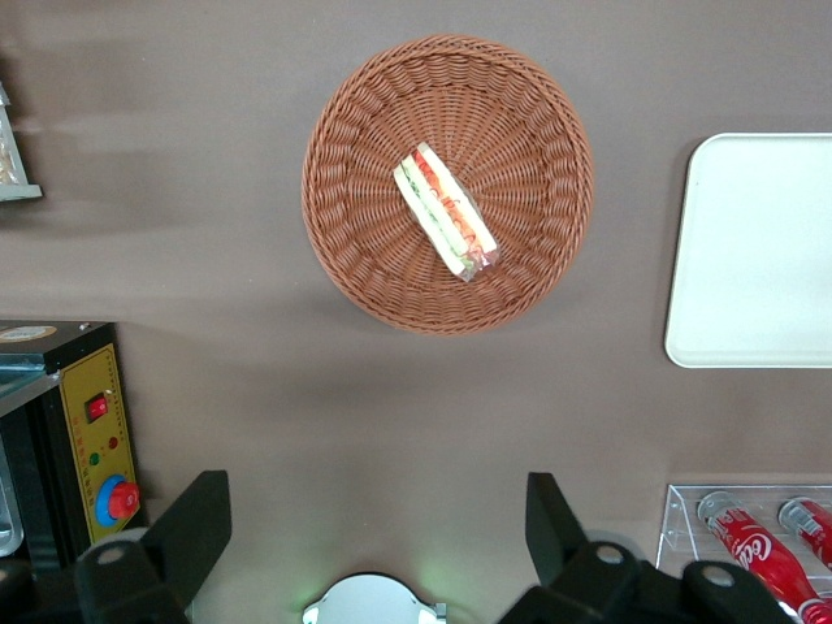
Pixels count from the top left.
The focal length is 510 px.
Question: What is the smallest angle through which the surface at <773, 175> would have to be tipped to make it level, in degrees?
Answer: 0

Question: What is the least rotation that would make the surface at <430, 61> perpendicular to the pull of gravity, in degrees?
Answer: 65

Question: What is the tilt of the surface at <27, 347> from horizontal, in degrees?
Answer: 89

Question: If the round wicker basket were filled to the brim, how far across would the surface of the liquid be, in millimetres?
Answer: 274

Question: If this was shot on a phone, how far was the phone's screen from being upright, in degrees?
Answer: 75

